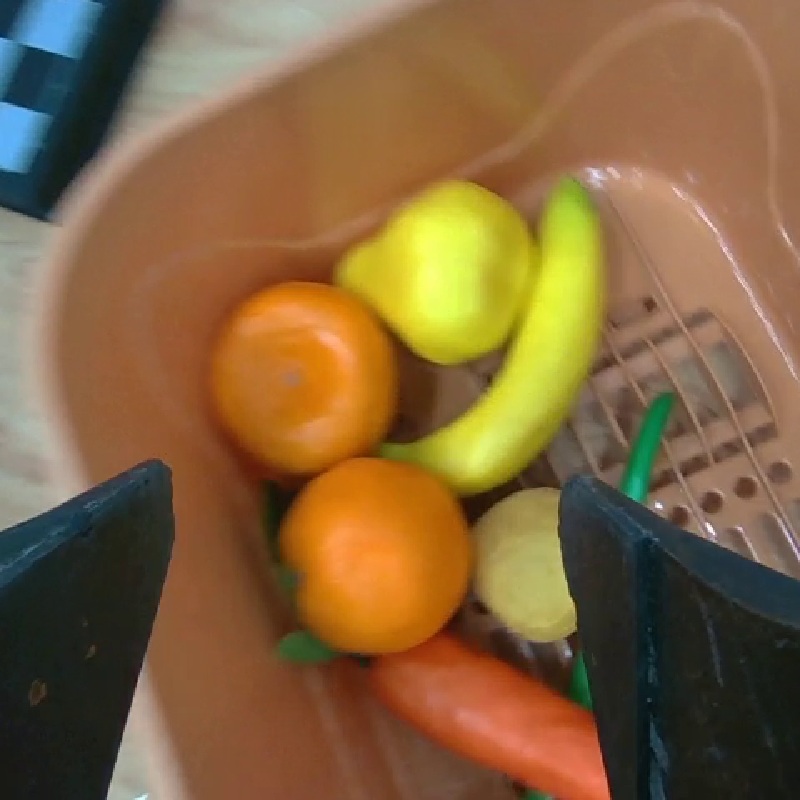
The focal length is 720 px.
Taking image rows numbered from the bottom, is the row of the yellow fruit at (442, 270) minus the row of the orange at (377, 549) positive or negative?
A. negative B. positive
B. positive

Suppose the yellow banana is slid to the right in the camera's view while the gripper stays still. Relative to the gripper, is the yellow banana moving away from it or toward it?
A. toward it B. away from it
B. away from it

